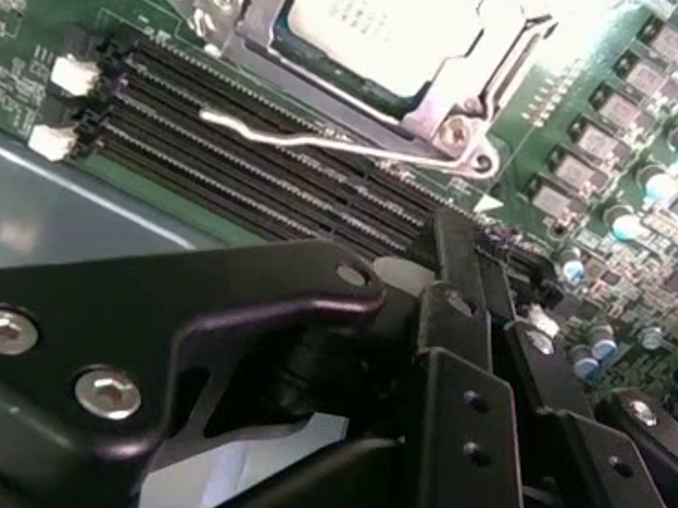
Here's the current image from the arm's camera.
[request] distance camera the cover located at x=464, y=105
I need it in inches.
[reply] 7.8 in
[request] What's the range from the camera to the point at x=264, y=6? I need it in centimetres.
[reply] 18.8 cm
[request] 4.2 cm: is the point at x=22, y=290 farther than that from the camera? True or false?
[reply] true
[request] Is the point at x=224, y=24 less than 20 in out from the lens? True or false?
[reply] true
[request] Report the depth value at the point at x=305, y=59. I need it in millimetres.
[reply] 197 mm
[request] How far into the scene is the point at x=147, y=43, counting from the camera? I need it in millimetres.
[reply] 200 mm
